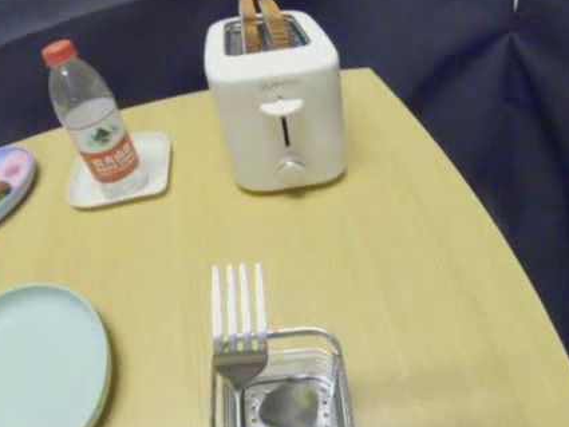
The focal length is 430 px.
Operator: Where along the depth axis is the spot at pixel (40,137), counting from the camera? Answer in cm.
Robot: Around 71.0 cm.
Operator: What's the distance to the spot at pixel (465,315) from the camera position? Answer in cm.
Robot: Depth: 34.7 cm.
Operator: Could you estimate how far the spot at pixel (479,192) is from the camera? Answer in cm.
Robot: That's 103.5 cm.
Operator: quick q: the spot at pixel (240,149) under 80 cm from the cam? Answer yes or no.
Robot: yes
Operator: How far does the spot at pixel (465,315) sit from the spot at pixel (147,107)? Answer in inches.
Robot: About 24.9 in apart.
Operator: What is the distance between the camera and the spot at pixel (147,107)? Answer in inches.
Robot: 28.4 in or so.
